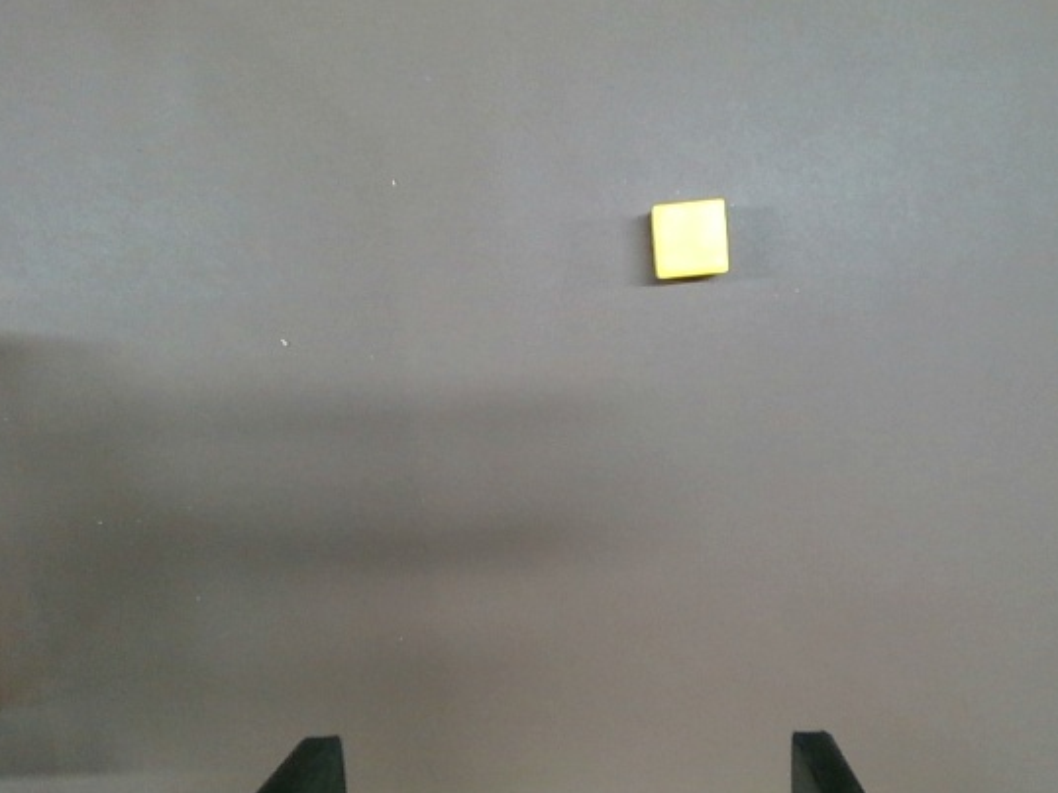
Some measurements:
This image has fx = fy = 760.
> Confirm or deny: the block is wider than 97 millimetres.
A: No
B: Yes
A
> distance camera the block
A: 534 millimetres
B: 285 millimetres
A
